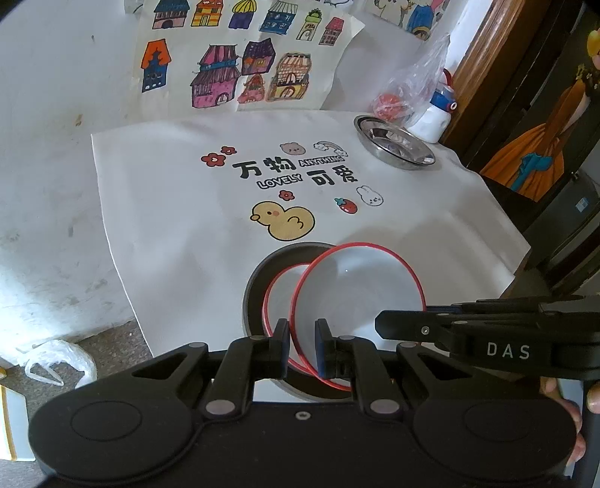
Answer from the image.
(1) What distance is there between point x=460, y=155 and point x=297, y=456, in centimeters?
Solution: Close to 102.0 centimeters.
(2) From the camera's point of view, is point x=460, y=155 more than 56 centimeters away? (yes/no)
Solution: yes
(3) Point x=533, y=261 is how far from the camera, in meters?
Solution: I'd say 1.595 meters.
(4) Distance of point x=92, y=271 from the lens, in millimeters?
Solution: 504 millimeters or so.
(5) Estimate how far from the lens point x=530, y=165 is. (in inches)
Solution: It's 33.6 inches away.
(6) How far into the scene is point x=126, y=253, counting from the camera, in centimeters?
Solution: I'd estimate 22.4 centimeters.
